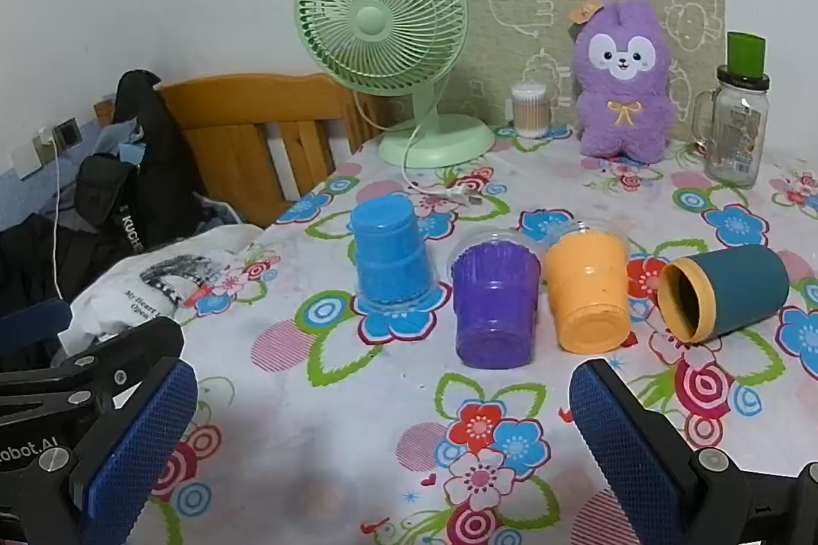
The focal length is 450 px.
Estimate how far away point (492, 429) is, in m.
0.27
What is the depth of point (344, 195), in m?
0.59
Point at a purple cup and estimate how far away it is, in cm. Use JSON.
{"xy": [493, 273], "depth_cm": 30.5}
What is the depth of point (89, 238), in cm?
89.6
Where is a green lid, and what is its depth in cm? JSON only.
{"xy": [745, 48], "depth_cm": 35.5}
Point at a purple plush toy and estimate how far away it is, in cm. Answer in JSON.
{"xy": [623, 55], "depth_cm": 48.8}
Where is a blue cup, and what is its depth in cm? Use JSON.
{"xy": [391, 259], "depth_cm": 36.5}
